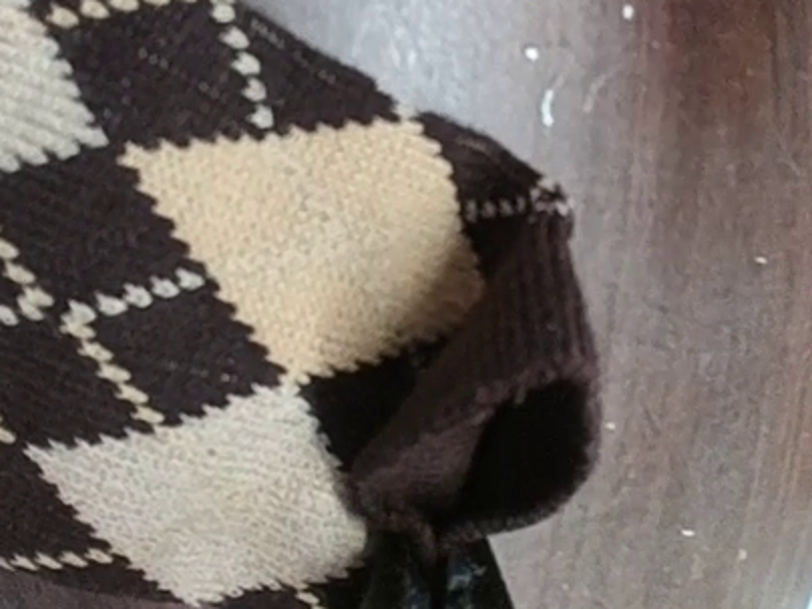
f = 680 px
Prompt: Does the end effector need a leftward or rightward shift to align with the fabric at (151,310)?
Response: left

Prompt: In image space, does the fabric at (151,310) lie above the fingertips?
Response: yes

